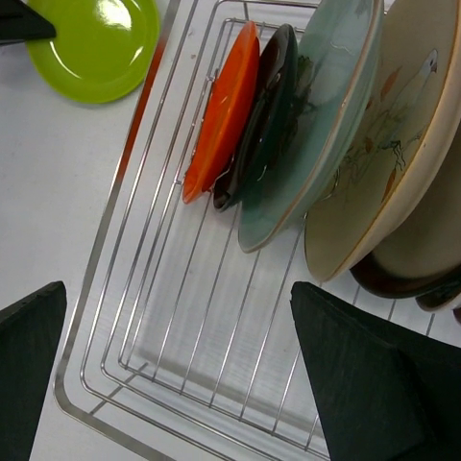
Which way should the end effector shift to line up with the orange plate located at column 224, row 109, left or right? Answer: It's right for the orange plate located at column 224, row 109.
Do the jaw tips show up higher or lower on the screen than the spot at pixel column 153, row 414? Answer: The jaw tips are higher in the photo.
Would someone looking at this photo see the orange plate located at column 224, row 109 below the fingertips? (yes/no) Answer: No.
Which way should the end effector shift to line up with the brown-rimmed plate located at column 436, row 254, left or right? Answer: It's right for the brown-rimmed plate located at column 436, row 254.
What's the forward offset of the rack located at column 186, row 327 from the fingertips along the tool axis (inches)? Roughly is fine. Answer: About 4 inches along the axis.
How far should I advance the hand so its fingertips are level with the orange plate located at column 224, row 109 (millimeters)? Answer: I'd say 146 millimeters.
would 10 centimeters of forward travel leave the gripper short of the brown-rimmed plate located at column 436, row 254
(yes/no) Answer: no
